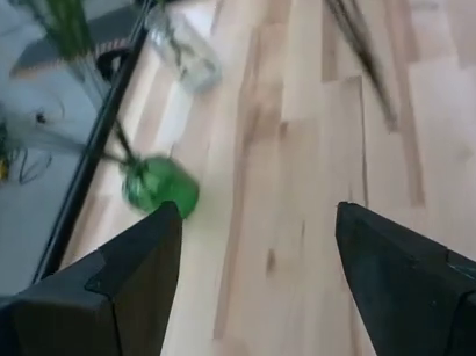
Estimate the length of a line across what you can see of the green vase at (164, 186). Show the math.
Real span ≈ 7.8 cm
Edge pixels: (124, 180), (197, 191)
Apparent span = sqrt((197 - 124)^2 + (191 - 180)^2) = 74 px
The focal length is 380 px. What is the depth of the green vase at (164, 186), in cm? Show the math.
Depth = focal length * real span / apparent span = 380 * 7.8 / 74 = 40.1 cm
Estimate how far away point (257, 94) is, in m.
0.457
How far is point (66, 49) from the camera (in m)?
0.290
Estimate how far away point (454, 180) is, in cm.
29.5
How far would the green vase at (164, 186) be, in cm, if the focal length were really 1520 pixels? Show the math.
Depth = focal length * real span / apparent span = 1520 * 7.8 / 74 = 160.2 cm
